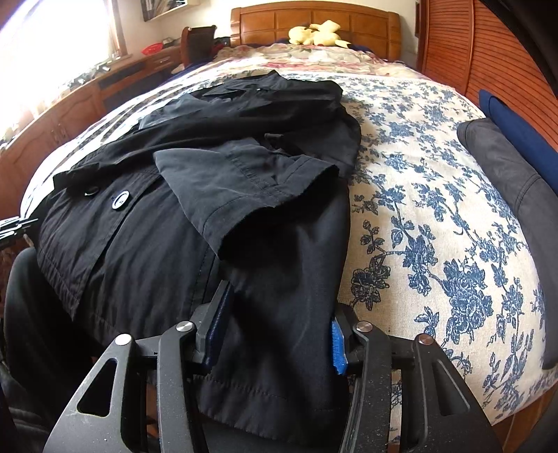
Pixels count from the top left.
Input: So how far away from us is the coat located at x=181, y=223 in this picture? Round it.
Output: Approx. 15 cm.
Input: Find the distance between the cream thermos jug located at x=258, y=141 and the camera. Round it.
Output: I can't spot any cream thermos jug.
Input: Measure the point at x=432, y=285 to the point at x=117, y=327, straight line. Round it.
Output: Approx. 22 cm.
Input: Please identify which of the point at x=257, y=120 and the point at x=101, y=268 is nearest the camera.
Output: The point at x=101, y=268.
